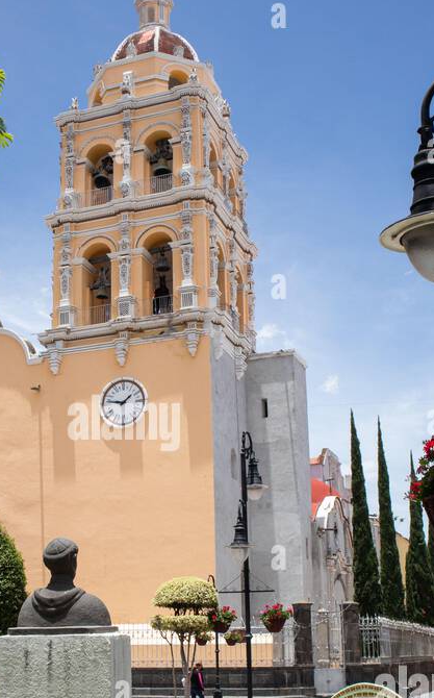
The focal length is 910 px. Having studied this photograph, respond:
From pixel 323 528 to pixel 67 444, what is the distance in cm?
1236

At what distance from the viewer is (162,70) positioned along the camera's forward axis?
35.5 metres

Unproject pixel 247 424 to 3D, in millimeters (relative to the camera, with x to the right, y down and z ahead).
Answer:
(1102, 2806, 33623)

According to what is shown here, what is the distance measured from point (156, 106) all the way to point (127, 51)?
423 cm

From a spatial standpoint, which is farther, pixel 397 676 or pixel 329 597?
pixel 329 597

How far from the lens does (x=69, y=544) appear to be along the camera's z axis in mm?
6691

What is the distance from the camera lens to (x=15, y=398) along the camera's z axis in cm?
3310

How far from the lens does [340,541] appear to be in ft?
137

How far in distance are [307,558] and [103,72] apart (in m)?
20.0

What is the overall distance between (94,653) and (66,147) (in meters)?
31.1

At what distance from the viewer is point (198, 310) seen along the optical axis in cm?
3060

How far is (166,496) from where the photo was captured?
97.5 feet

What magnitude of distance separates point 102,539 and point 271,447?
23.5 feet

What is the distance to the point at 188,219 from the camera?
31.8m

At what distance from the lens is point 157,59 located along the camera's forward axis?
3559 centimetres

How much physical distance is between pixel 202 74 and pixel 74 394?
43.6 ft

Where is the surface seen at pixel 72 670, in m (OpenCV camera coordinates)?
(-0.98, 2.19, 5.93)

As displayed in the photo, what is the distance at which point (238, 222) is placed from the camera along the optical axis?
35.9 metres

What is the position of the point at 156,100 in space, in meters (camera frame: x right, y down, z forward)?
(-2.23, -8.76, 33.88)

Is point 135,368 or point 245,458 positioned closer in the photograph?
point 245,458

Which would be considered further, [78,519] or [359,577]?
[359,577]

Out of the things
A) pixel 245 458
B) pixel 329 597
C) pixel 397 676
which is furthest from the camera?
pixel 329 597

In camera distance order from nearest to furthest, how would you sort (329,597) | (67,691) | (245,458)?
(67,691) < (245,458) < (329,597)
